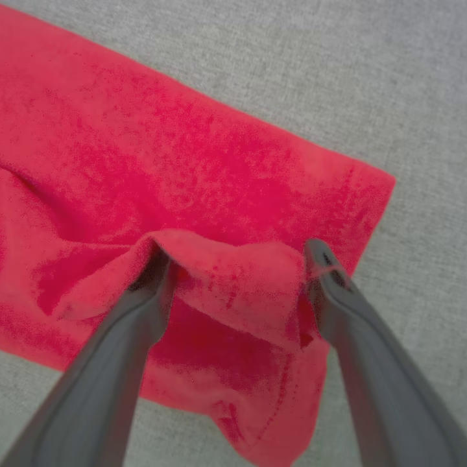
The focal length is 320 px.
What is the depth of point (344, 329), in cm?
7.7
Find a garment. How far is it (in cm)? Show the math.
Location: (26, 157)
Opposite edges: (11, 352), (133, 61)
Apparent size = √((133 − 11)² + (352 − 61)²) = 316 px
True size ≈ 13.8 cm
Depth = focal length × true size ÷ apparent size = 320 × 13.8 ÷ 316 = 14.0 cm
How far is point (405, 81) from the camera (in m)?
0.149
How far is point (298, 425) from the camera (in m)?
0.123
